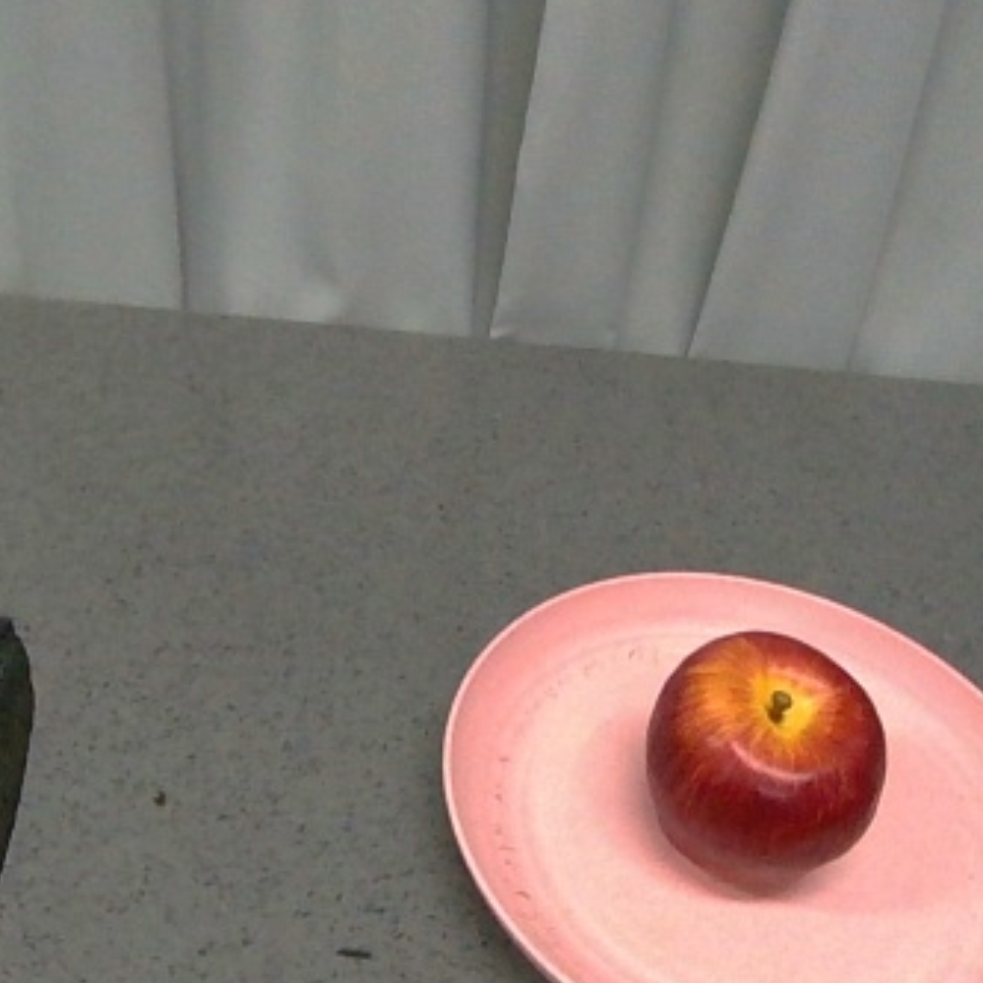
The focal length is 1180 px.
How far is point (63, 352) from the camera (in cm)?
71.6
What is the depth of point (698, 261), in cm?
72.6
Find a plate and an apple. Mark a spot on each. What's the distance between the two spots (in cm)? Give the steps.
Plate: at (913, 969), depth ≈ 39.1 cm
Apple: at (768, 754), depth ≈ 38.4 cm
Difference across the image ≈ 9.0 cm
Depth difference = 39.1 − 38.4 = 0.7 cm
Total distance = √(difference across the image² + depth difference²) = √(9.0² + 0.7²) = 9.0 cm
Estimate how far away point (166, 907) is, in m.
0.400
